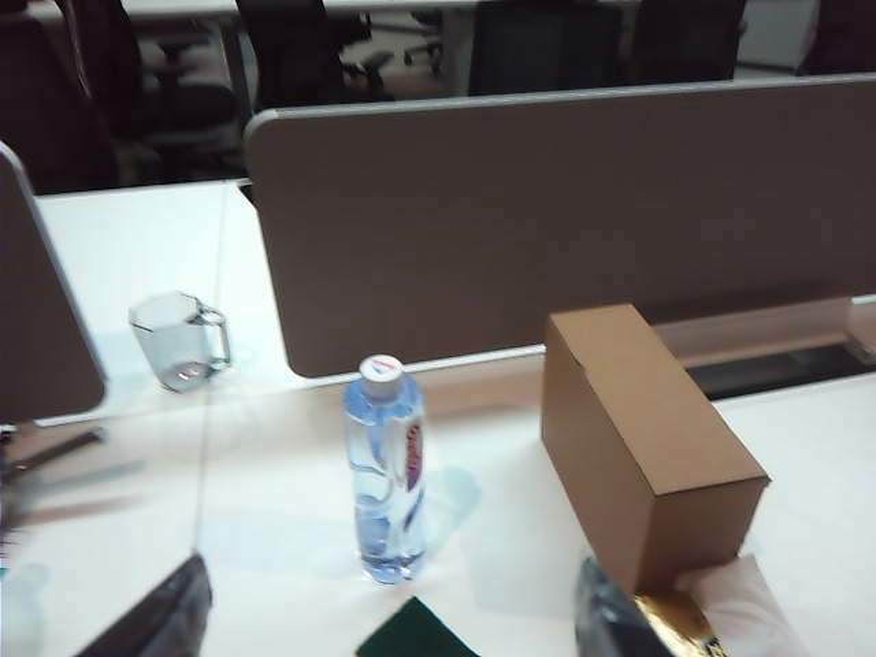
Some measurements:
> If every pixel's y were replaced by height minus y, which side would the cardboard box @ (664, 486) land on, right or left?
right
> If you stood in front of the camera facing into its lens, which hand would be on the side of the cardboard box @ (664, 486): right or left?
left
